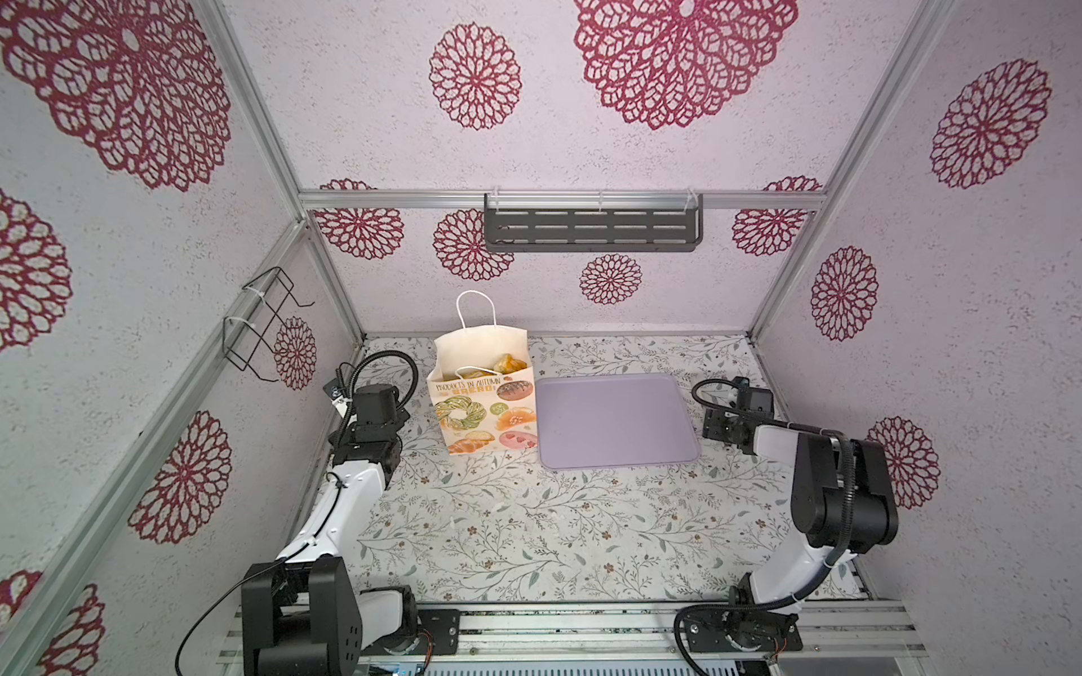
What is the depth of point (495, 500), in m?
0.921
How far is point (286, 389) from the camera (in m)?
0.938
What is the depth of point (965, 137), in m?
0.667
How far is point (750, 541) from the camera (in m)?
0.864
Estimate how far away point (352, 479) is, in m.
0.556
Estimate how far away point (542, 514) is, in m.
0.898
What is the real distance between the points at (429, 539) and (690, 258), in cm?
93.0
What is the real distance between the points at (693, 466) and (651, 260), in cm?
53.2
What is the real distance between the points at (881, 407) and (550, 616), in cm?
76.7
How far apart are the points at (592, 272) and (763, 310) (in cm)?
51.2
